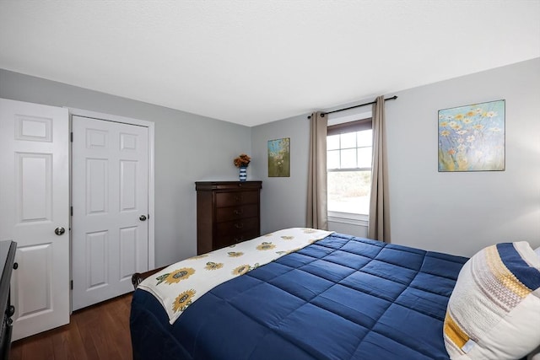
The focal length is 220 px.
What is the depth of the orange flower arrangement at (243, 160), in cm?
397.5
